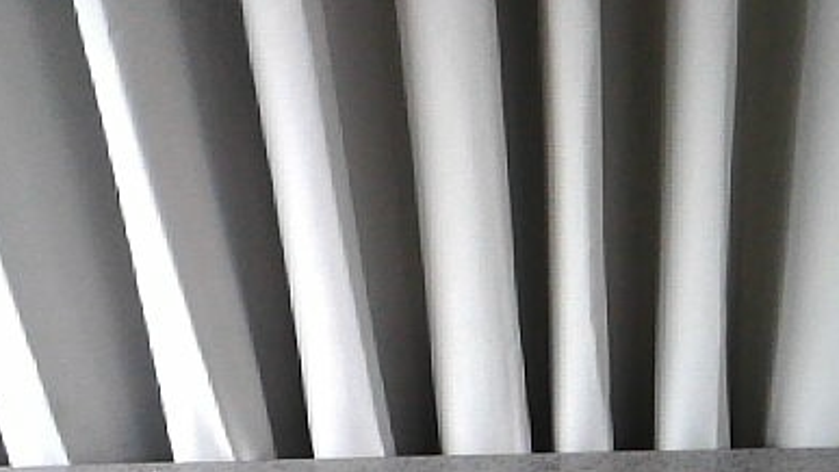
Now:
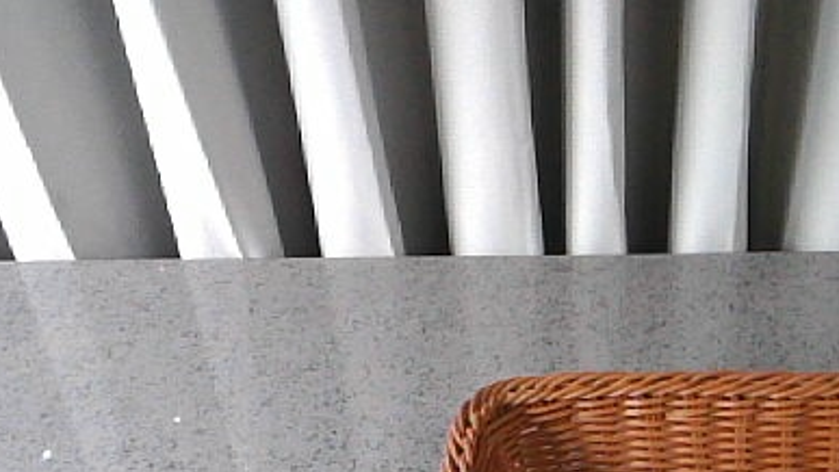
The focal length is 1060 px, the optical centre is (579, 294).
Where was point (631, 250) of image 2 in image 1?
[618, 446]
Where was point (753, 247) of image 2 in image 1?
[736, 444]
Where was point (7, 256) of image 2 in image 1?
[2, 461]
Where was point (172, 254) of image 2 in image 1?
[165, 457]
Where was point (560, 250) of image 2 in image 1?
[547, 447]
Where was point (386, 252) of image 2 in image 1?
[377, 452]
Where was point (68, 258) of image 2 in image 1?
[62, 463]
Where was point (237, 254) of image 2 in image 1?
[229, 457]
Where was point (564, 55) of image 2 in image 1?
[550, 263]
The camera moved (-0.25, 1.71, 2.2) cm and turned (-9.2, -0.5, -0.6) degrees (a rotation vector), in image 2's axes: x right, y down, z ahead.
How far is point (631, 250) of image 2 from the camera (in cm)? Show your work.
Match in image 1: (618, 446)
Lens distortion: small
Corrected for the turn = (618, 446) rotated by (9.2, 0.5, 0.6) degrees = (626, 275)
Parallax in y = 275 − 250 = 25 px
Pixels from centre = 275 − 294 = -19 px
Depth = (focal length × move down − pixels from centre × move ahead) / parallax = (1060 × 1.71 − (-19) × 2.2) / 25 = (1812.6 − (-41.8)) / 25 = 1854.4 / 25 = 74.2 cm
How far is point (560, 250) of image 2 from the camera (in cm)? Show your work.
Match in image 1: (547, 447)
Lens distortion: small
Corrected for the turn = (547, 447) rotated by (9.2, 0.5, 0.6) degrees = (556, 275)
Parallax in y = 275 − 250 = 25 px
Pixels from centre = 275 − 294 = -19 px
Depth = (focal length × move down − pixels from centre × move ahead) / parallax = (1060 × 1.71 − (-19) × 2.2) / 25 = (1812.6 − (-41.8)) / 25 = 1854.4 / 25 = 74.2 cm
